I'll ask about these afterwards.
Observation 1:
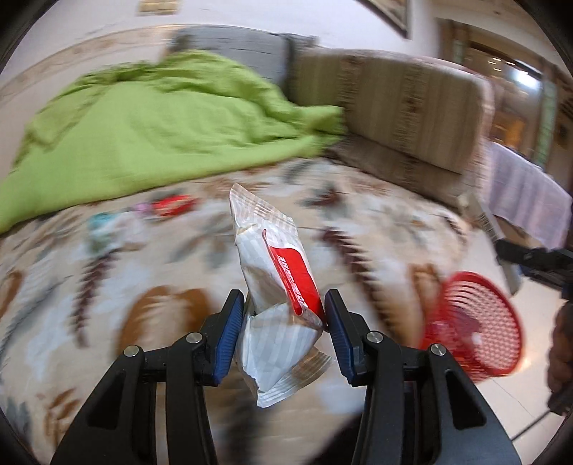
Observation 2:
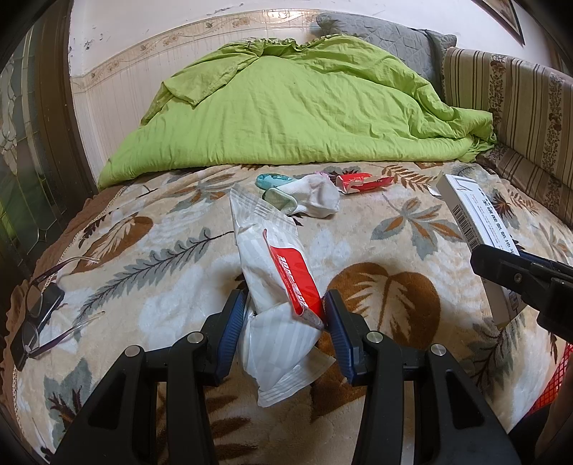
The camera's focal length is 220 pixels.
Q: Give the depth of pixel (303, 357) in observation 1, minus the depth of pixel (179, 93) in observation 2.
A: -14.6 inches
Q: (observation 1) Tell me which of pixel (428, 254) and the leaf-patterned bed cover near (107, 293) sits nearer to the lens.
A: The leaf-patterned bed cover near (107, 293)
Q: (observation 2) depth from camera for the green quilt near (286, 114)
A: 19.0 inches
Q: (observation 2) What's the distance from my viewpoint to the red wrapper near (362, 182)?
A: 12.7 inches
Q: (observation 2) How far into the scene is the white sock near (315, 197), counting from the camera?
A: 11.4 inches
